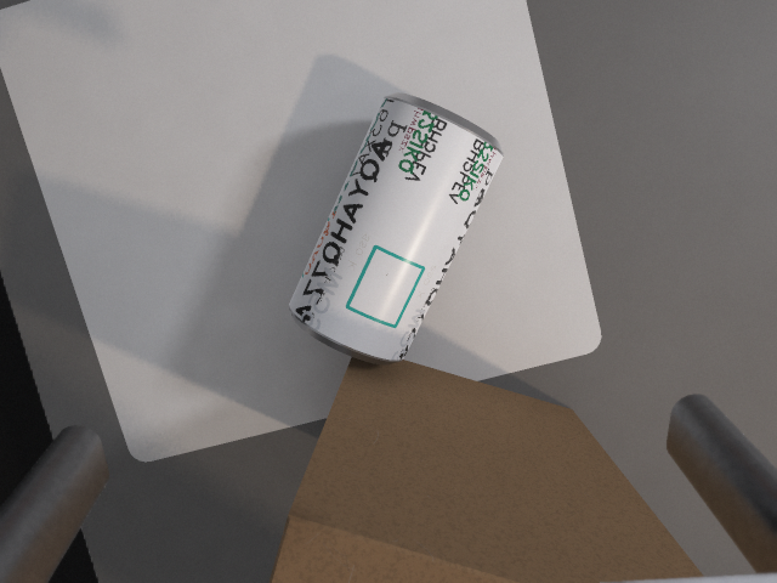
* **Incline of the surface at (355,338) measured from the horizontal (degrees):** 9 degrees
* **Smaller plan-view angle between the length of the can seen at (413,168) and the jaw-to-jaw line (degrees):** 62 degrees
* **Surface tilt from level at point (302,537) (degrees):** 0 degrees
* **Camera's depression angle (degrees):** 82 degrees
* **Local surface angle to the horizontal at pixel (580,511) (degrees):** 90 degrees
